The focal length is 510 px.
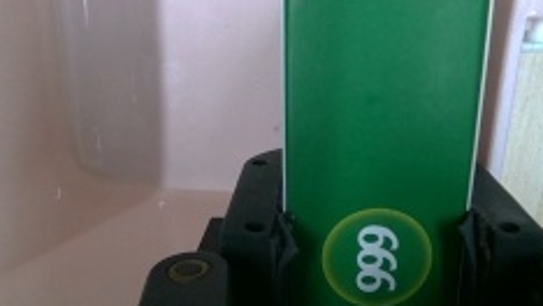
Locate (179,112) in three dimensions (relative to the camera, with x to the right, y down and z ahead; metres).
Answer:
(-0.040, -0.018, 0.231)

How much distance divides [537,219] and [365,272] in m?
0.185

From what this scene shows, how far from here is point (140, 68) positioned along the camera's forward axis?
0.745 feet

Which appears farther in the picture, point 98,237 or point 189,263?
point 98,237

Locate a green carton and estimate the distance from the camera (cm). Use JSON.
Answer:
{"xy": [386, 98], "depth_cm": 7.7}

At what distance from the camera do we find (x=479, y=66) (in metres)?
0.074

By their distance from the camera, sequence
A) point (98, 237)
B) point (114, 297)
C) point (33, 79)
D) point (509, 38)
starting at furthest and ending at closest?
point (33, 79)
point (98, 237)
point (114, 297)
point (509, 38)

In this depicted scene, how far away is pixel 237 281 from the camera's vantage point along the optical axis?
0.080 meters

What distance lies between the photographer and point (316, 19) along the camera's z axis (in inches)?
2.97

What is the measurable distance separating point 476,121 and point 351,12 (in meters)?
0.026

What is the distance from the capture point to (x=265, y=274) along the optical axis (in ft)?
0.260

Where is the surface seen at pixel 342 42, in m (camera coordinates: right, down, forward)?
(0.011, -0.017, 0.076)

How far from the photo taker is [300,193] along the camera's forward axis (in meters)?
0.083

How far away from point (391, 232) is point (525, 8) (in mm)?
44

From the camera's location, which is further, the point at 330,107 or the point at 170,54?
the point at 170,54

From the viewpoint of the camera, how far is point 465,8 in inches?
2.84

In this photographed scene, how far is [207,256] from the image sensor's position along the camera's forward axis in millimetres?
77

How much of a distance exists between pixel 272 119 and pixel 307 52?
151mm
